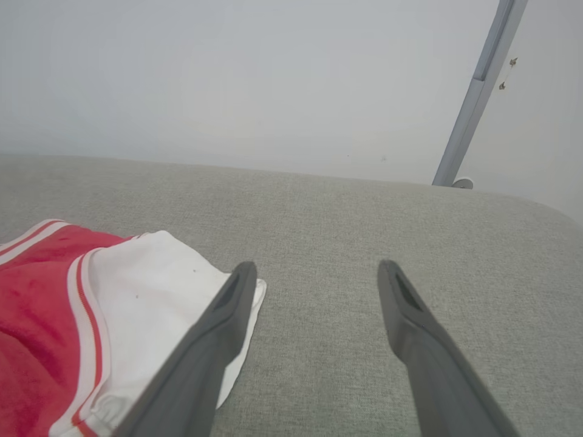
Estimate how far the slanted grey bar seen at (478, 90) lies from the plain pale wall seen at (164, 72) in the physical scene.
About 20.4 in.
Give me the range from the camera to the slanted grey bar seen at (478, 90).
About 19.4 in.
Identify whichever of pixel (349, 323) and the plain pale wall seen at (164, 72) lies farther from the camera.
The plain pale wall seen at (164, 72).
